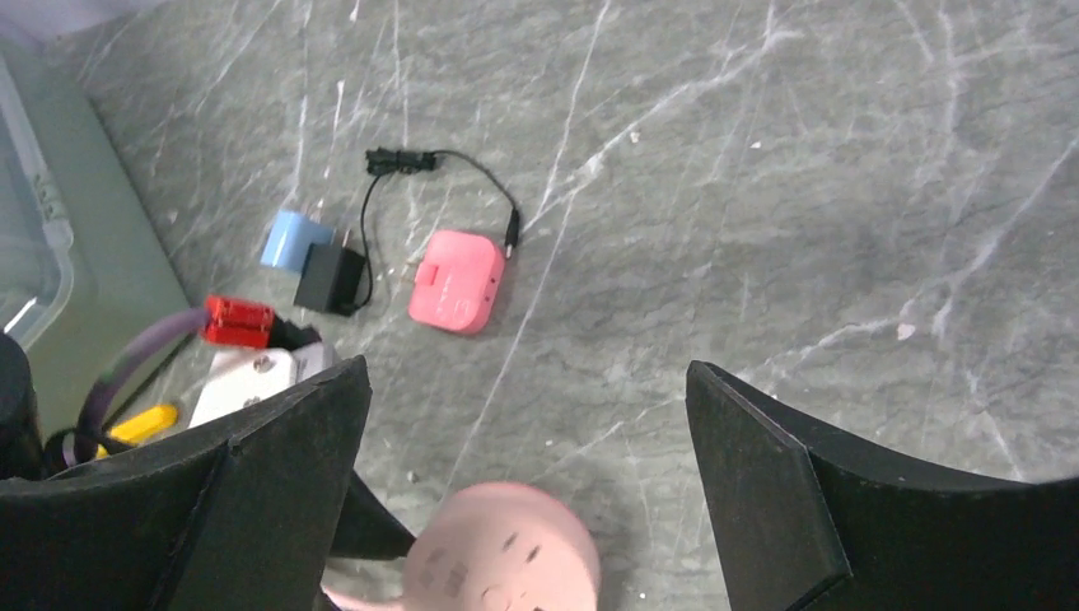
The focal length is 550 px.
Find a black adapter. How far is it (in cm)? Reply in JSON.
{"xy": [331, 276], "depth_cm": 39.2}
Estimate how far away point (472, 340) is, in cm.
36.8
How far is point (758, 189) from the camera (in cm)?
32.5
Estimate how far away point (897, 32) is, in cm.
32.0
